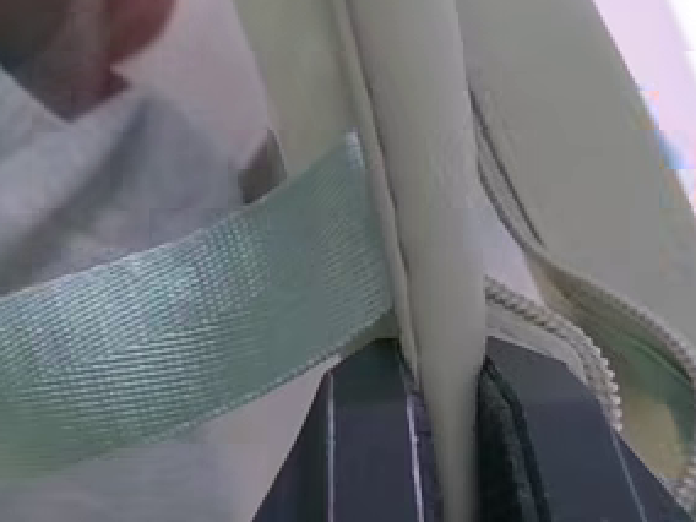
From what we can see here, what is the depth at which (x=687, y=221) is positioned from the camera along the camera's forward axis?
12.7 cm

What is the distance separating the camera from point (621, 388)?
109 mm

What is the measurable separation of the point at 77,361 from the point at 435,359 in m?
0.046

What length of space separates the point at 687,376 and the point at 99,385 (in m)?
0.066

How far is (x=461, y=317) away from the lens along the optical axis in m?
0.087

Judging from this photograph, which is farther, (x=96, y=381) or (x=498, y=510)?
(x=96, y=381)

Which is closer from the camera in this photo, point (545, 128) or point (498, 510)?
point (498, 510)

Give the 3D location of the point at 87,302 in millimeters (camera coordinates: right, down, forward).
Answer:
(-29, 5, 108)

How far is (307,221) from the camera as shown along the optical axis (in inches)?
3.88

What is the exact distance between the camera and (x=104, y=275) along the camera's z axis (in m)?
0.106

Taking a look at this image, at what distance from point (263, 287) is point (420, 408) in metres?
0.028

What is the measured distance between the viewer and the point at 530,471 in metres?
0.071

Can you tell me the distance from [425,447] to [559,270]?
0.046 meters

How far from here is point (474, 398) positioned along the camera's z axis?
0.276 ft

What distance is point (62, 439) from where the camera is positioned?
4.54 inches

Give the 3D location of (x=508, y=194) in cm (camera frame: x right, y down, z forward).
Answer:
(1.8, -0.7, 11.2)

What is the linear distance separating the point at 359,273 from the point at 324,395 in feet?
0.071

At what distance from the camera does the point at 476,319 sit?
8.7 cm

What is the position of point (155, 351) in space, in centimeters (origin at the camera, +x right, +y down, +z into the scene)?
(-2.1, 1.0, 10.8)
